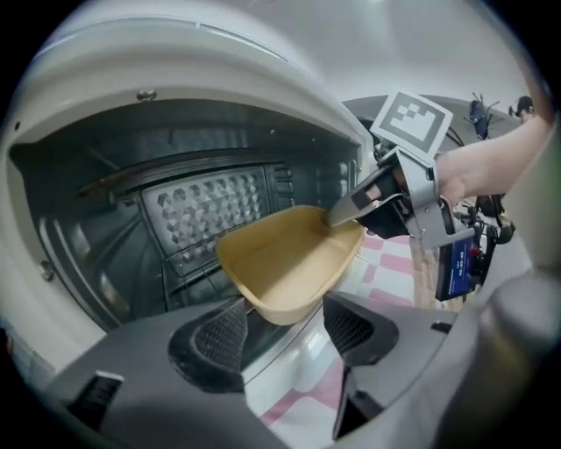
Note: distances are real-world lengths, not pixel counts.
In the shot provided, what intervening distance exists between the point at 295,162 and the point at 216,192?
19.2cm

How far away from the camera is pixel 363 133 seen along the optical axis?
0.515 ft

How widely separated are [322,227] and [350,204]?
6.7 cm

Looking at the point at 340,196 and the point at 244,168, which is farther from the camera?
the point at 244,168

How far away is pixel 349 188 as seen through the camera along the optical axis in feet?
0.743

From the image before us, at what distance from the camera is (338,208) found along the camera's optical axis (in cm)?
16.4

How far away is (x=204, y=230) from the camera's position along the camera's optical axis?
0.867 ft

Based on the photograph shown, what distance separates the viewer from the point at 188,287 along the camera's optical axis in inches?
8.80

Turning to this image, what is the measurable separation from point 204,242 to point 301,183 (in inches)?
10.23

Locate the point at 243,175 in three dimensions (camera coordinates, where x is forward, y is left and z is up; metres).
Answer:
(0.305, 0.093, 0.122)

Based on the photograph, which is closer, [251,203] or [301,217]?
[301,217]

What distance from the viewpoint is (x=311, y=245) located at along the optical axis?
188mm

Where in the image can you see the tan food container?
(285, 263)

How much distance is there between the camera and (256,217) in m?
0.359

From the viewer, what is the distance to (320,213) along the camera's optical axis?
0.669ft

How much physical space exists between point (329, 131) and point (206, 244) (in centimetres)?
30.2

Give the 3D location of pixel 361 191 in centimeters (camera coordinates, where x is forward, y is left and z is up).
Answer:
(13.4, -9.1, 3.9)

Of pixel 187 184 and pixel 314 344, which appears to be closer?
pixel 314 344
